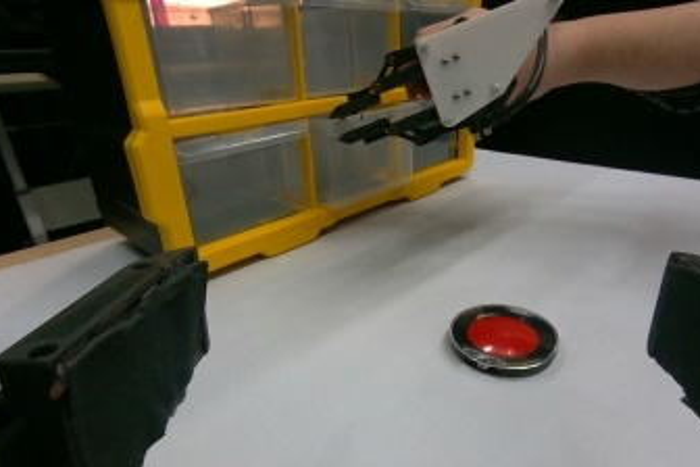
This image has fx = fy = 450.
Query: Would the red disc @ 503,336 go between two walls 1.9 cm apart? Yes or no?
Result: No
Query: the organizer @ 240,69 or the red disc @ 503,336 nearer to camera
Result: The red disc
